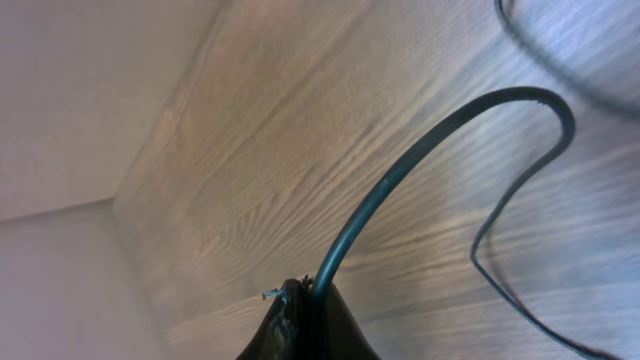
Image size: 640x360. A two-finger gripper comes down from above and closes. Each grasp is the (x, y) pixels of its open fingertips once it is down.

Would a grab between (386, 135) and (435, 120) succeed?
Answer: No

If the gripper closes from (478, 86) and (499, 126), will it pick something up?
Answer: Yes

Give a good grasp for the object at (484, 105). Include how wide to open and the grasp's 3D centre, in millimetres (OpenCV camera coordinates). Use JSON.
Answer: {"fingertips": [[476, 89], [495, 125]], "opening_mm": 28, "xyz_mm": [115, -48, 220]}

